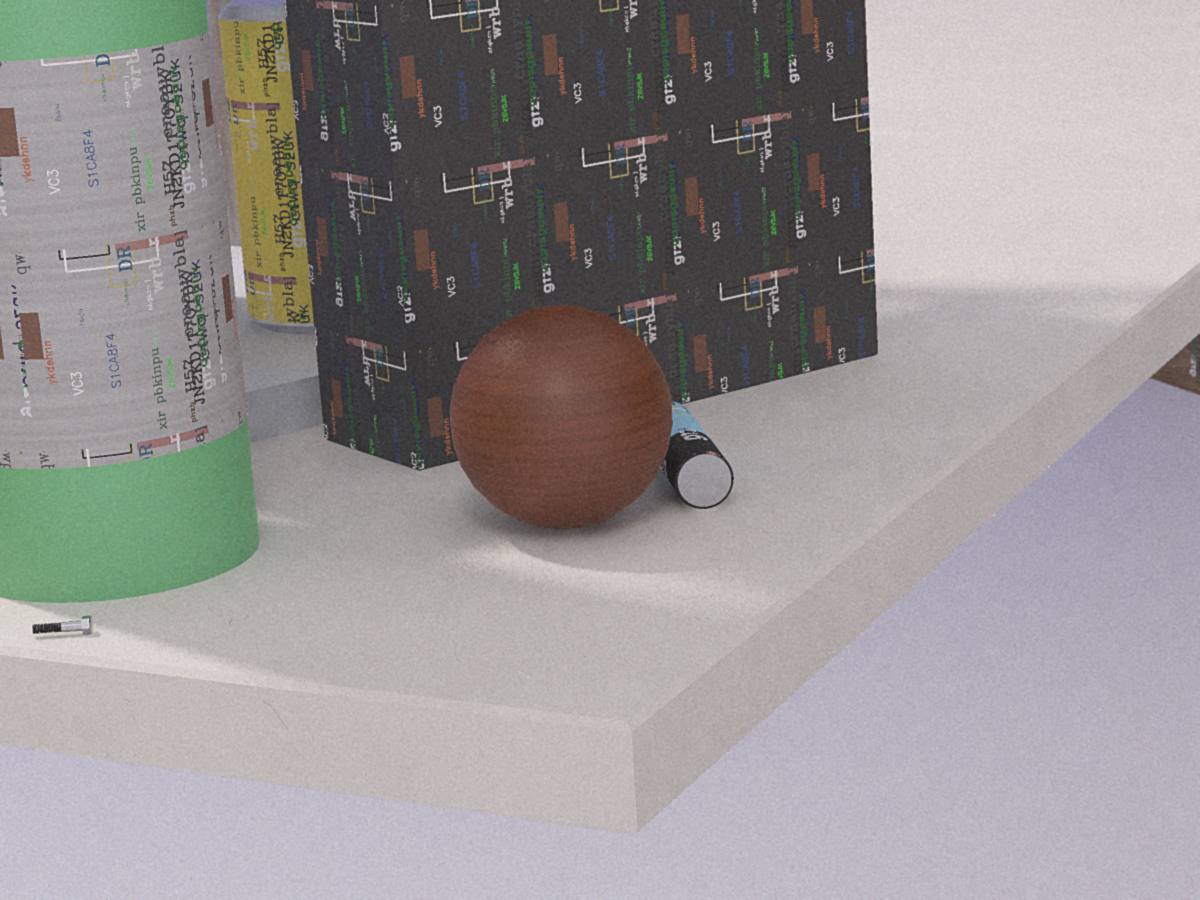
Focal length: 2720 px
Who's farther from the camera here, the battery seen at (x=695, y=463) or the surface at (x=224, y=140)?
The more distant is the surface at (x=224, y=140).
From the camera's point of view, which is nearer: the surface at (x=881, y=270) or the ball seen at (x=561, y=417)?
That would be the ball seen at (x=561, y=417).
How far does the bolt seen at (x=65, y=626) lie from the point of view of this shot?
I'd estimate 0.748 meters.
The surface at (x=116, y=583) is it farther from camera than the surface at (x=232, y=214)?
no
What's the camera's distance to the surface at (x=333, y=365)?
The camera is 0.919 meters from the surface at (x=333, y=365).
